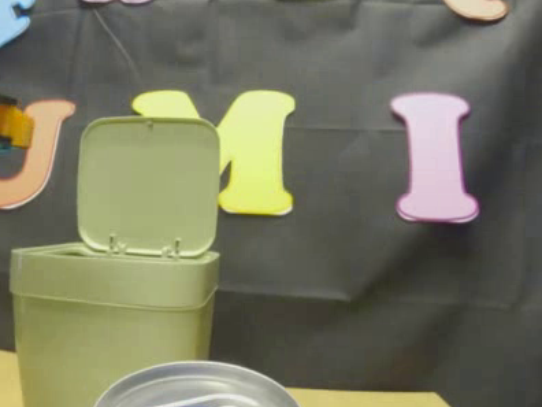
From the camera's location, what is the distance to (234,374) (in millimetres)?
110

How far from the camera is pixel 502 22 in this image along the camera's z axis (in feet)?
2.797

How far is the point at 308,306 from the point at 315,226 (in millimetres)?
179

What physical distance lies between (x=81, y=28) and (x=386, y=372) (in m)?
1.154

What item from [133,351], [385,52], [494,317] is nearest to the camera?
[133,351]

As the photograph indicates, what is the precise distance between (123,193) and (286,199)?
39.7 centimetres

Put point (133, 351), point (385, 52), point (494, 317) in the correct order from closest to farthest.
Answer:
point (133, 351) < point (494, 317) < point (385, 52)

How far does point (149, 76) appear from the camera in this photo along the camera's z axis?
946 millimetres

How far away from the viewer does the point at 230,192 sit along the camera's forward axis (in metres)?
0.899

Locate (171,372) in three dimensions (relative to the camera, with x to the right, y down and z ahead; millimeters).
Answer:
(-26, 51, 107)

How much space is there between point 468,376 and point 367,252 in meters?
0.369

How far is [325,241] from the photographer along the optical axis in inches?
33.95

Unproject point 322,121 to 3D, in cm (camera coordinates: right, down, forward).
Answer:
(11.1, -19.8, 90.8)

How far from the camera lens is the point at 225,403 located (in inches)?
3.93

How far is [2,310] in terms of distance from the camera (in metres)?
0.817

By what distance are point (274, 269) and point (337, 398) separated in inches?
12.32

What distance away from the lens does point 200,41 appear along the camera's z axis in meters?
0.952

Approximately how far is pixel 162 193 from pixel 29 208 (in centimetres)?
49.1

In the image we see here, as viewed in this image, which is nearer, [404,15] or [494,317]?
[494,317]

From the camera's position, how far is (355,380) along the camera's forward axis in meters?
0.819

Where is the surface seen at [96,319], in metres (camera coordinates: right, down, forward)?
(-0.161, 0.119, 0.368)

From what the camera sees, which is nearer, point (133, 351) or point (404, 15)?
point (133, 351)

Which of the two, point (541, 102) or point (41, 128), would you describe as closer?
point (541, 102)
